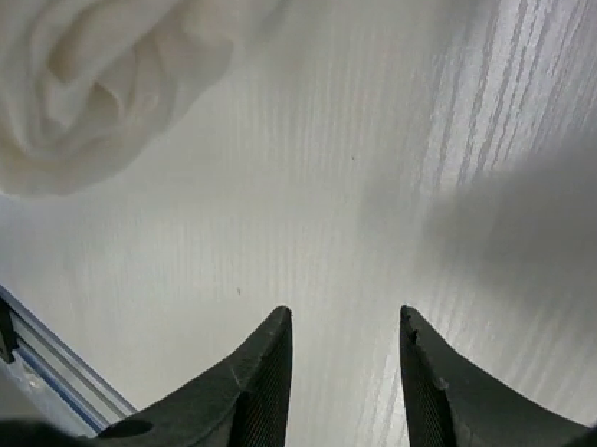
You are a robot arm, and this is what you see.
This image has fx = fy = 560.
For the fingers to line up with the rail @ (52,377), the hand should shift 9.3 inches to the left.
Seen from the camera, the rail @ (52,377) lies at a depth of 17.6 inches.
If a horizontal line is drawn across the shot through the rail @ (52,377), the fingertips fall above it.
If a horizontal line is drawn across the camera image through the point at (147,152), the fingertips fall below it.
